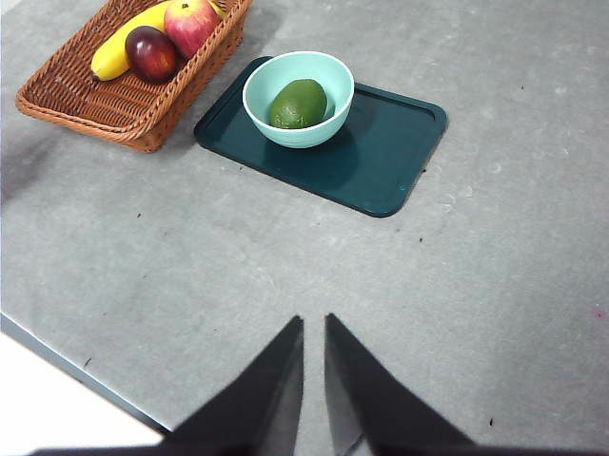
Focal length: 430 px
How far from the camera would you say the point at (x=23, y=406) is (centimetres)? That's 37.8 centimetres.
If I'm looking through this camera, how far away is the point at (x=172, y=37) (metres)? Depth: 0.537 metres.
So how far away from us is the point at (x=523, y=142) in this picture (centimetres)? The depth is 46.3 centimetres.
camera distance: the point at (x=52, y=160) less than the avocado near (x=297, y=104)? No
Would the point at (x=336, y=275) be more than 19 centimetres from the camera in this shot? Yes
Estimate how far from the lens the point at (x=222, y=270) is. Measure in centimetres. I'd estimate 42.4 centimetres.
